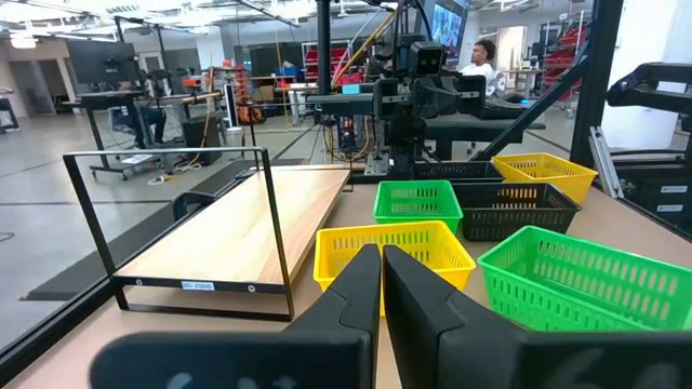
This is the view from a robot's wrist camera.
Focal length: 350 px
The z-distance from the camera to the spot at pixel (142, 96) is 324 centimeters.
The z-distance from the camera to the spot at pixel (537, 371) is 4 centimeters.
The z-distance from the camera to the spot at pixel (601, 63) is 71 centimeters.
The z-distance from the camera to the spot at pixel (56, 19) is 352 centimeters.
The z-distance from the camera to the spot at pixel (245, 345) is 3 centimeters.
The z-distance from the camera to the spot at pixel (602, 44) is 70 centimeters.
